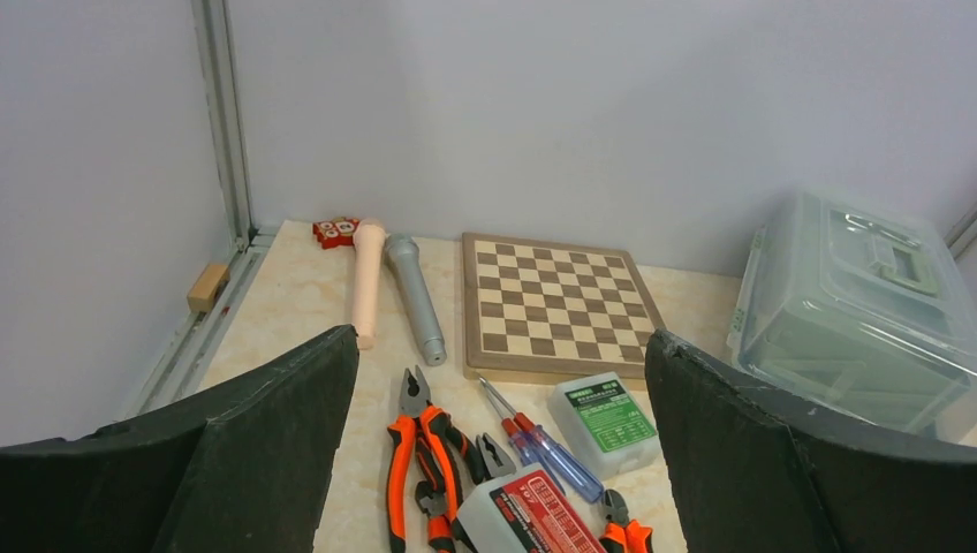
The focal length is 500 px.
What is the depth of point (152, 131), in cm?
52.3
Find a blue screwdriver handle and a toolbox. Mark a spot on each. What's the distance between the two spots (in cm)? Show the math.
Blue screwdriver handle: at (558, 457), depth ≈ 51.9 cm
Toolbox: at (853, 333), depth ≈ 47.9 cm
Offset in the image plane ≈ 31.3 cm
Depth offset = 51.9 - 47.9 = 4.0 cm
Straight-line distance = √(offset in the image plane² + depth offset²) = √(31.3² + 4.0²) = 31.6 cm
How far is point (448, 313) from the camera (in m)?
0.684
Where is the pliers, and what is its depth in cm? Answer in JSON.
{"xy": [422, 417], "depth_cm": 50.4}
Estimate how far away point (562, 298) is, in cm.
71.7
